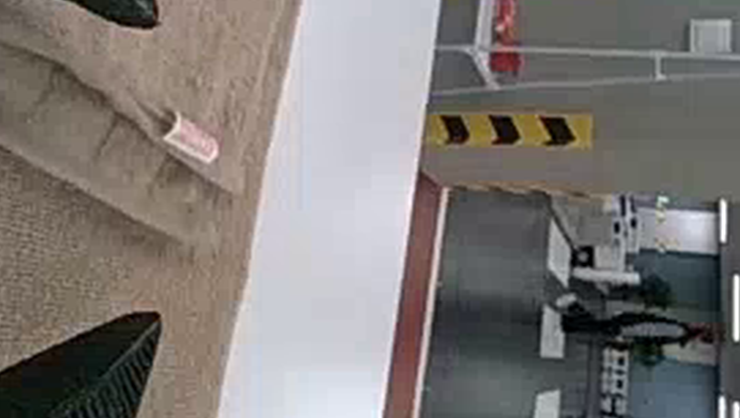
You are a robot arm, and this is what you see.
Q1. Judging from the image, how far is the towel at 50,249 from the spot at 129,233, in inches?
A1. That's roughly 1.3 inches.

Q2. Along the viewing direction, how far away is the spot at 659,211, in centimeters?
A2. Its depth is about 1174.9 centimeters.

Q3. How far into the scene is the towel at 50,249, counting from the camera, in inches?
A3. 8.3 inches, roughly.

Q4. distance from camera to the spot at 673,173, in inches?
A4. It's about 87.5 inches away.

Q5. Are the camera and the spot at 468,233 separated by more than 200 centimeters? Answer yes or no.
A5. yes

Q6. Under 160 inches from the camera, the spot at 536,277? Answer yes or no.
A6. no

